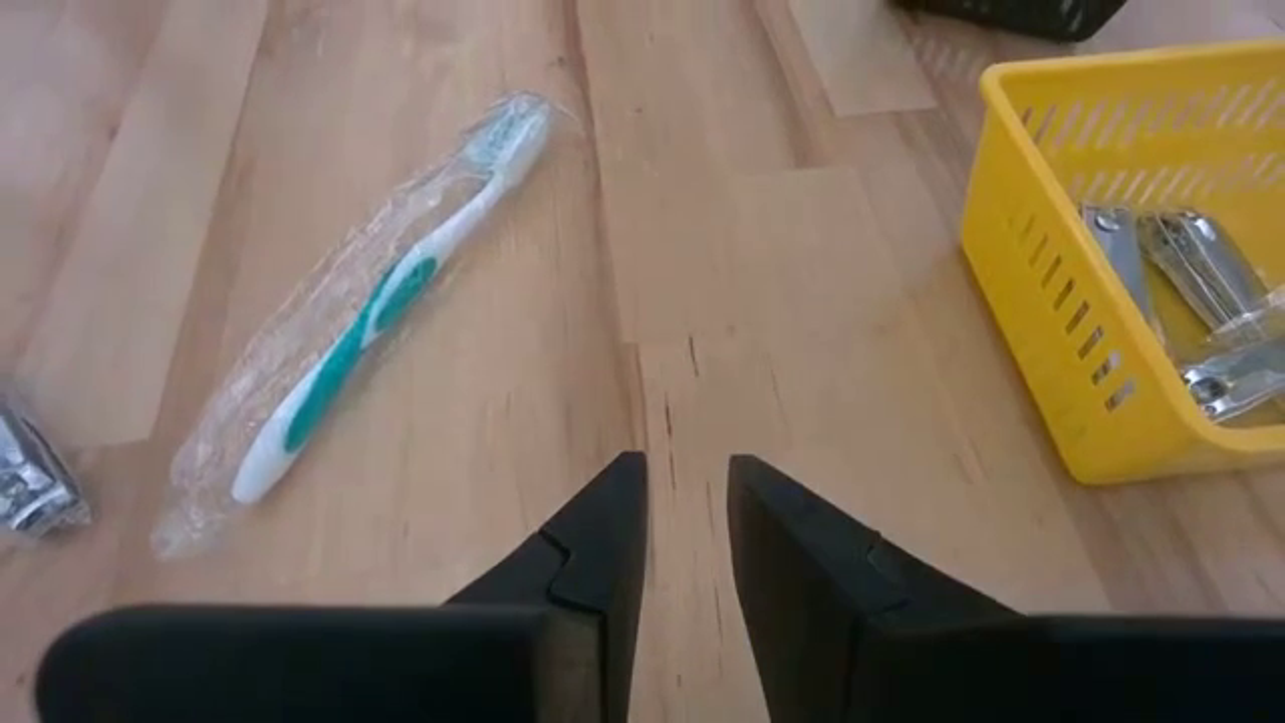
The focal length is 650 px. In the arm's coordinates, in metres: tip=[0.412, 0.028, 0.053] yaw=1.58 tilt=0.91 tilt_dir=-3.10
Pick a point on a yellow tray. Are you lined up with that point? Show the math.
Yellow tray: at (1187, 282)
Going straight down, the gripper lands at: (687, 573)
Offset right in the picture: about 0.153 m
Offset up in the picture: about 0.084 m
Picture right, in the arm's axes = (cos(yaw), sin(yaw)) = (cos(1.58), sin(1.58)) = (-0.009, 1.000)
Picture up, in the arm's axes = (-sin(yaw), cos(yaw)) = (-1.000, -0.009)
Move = offset right * picture right + offset up * picture up = 0.153 * (-0.009, 1.000) + 0.084 * (-1.000, -0.009) = (-0.085, 0.152) m
New position = tip + move = (0.412, 0.028) + (-0.085, 0.152) = (0.327, 0.180) m
Length of the move = sqrt((-0.085)^2 + 0.152^2) = 0.174 m
Lined up (within 0.02 m)? 0.174 >= 0.02, so no
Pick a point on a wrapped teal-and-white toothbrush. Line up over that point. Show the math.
Wrapped teal-and-white toothbrush: at (384, 302)
Going straight down, the gripper lands at: (687, 573)
Offset right in the picture: about -0.090 m
Offset up in the picture: about 0.078 m
Picture right, in the arm's axes = (cos(yaw), sin(yaw)) = (cos(1.58), sin(1.58)) = (-0.009, 1.000)
Picture up, in the arm's axes = (-sin(yaw), cos(yaw)) = (-1.000, -0.009)
Move = offset right * picture right + offset up * picture up = -0.090 * (-0.009, 1.000) + 0.078 * (-1.000, -0.009) = (-0.077, -0.091) m
New position = tip + move = (0.412, 0.028) + (-0.077, -0.091) = (0.335, -0.063) m
Length of the move = sqrt((-0.077)^2 + (-0.091)^2) = 0.119 m
Lined up already (within 0.02 m)? 0.119 >= 0.02, so no
